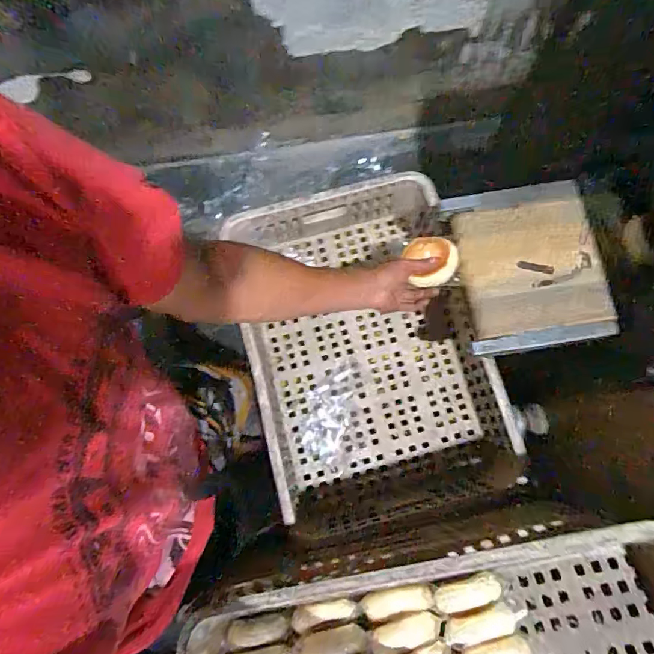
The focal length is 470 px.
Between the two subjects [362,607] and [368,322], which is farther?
[368,322]

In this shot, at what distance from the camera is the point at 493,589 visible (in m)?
0.579

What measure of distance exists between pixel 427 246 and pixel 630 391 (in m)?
0.460

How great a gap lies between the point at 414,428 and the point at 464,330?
224 mm

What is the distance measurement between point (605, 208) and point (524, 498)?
51.6 cm

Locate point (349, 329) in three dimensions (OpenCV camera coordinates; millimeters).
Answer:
(48, 6, 996)

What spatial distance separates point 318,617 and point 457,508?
1.149 feet

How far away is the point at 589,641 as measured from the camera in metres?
0.590

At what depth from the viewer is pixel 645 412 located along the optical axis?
806 millimetres

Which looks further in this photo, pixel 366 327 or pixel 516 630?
pixel 366 327

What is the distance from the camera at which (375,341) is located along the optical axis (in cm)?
98.7

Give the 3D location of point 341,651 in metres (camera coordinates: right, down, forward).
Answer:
(0.019, 0.413, 0.594)

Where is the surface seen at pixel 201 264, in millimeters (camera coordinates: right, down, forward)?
(-159, -79, 589)

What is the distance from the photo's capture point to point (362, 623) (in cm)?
60.6

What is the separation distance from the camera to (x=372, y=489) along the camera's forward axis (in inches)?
35.24

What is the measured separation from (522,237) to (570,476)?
1.457ft

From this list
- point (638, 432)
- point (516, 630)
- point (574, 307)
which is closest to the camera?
point (516, 630)

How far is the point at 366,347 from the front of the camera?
0.985 metres

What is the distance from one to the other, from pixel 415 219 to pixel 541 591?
0.723 meters

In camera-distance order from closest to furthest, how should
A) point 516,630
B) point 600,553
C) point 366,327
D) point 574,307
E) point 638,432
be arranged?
point 516,630 → point 600,553 → point 574,307 → point 638,432 → point 366,327

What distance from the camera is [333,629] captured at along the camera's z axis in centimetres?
60.9

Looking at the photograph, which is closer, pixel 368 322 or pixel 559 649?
pixel 559 649

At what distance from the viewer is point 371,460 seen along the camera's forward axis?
923mm
